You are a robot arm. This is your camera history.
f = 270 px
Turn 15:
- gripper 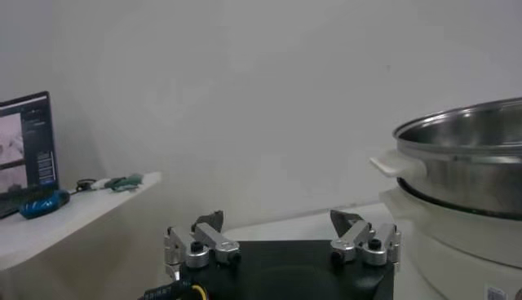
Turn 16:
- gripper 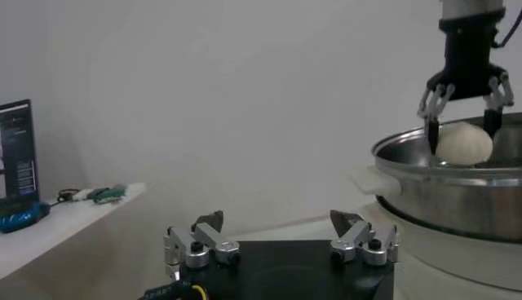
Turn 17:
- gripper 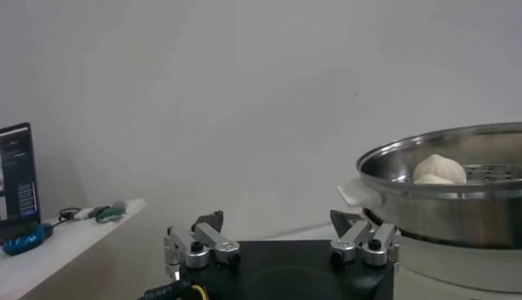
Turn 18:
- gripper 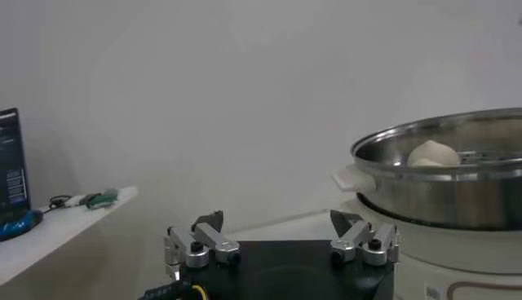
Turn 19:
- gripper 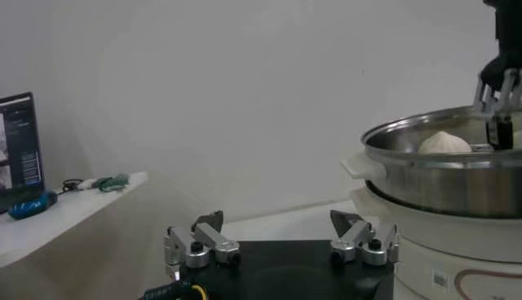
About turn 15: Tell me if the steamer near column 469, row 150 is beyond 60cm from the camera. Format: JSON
{"answer": false}
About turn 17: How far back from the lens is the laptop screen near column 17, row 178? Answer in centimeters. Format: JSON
{"answer_cm": 63.2}
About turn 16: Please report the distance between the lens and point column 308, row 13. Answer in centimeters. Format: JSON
{"answer_cm": 61.4}
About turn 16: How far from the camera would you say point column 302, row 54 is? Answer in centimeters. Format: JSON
{"answer_cm": 63.3}
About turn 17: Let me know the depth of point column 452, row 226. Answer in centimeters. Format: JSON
{"answer_cm": 28.9}
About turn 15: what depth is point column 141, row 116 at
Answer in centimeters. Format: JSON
{"answer_cm": 69.8}
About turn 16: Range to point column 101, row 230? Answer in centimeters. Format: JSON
{"answer_cm": 76.1}
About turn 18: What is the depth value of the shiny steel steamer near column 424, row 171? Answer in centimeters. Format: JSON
{"answer_cm": 29.0}
